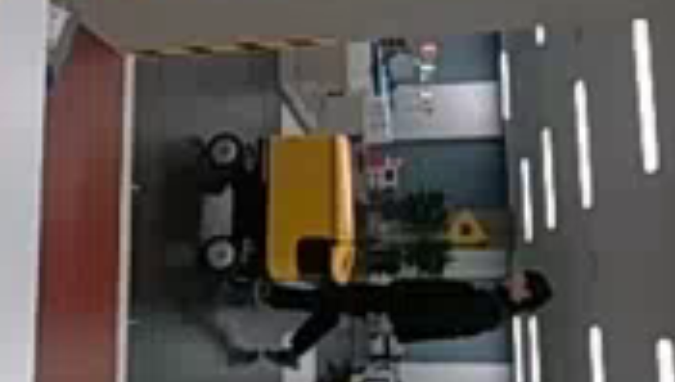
> Which one is farther, camera-wise: point [210, 322] or point [63, 106]? Reply in plain English.
Comparing point [63, 106] and point [210, 322], the more distant object is point [210, 322].
> Please report the distance between the lens and point [5, 25]. Round it. Reply in plain English.
From the lens, point [5, 25] is about 0.5 m away.
> What's the 3D distance point [156, 5] to point [5, 25]? Round it. Reply in plain English.
The segment joining point [156, 5] and point [5, 25] has a length of 2.1 m.
